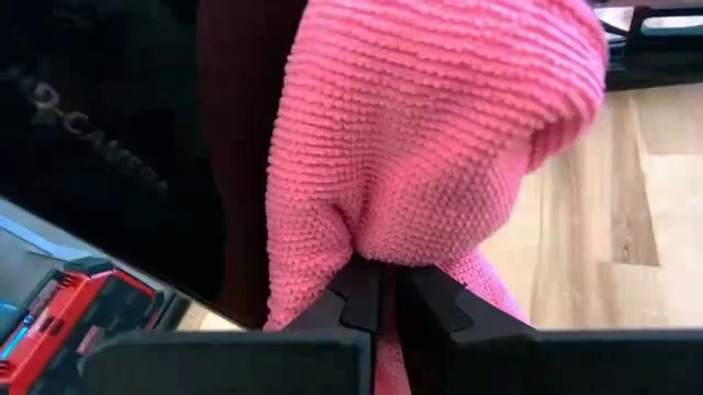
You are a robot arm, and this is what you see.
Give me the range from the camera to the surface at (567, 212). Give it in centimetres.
approx. 31.6 cm
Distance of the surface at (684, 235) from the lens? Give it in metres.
approx. 0.270 m
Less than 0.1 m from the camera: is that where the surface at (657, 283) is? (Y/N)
N
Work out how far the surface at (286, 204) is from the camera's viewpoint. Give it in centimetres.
approx. 8.7 cm
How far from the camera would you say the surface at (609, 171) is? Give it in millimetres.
approx. 325 mm
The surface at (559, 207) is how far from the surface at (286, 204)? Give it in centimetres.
approx. 31.0 cm
